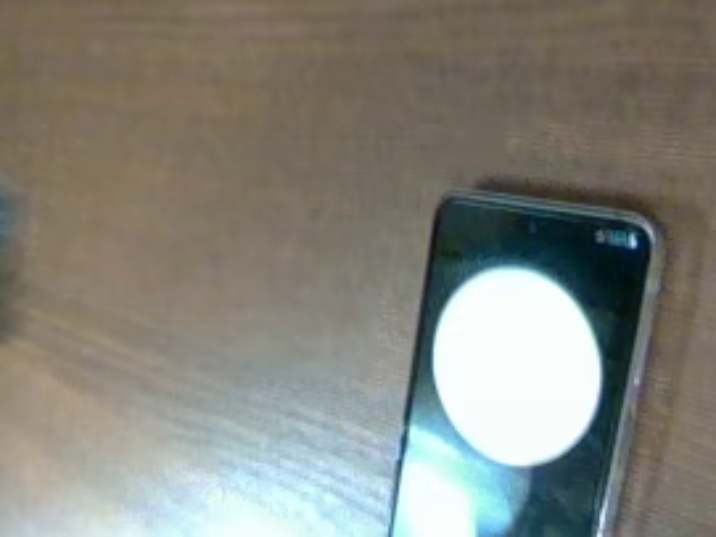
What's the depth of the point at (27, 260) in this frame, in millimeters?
Its depth is about 487 millimeters.
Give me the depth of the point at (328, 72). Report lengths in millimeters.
Roughly 322 millimeters.
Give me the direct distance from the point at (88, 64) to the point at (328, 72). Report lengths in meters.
The distance is about 0.18 meters.
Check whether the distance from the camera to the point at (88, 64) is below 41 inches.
yes
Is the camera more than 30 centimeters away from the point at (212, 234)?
yes
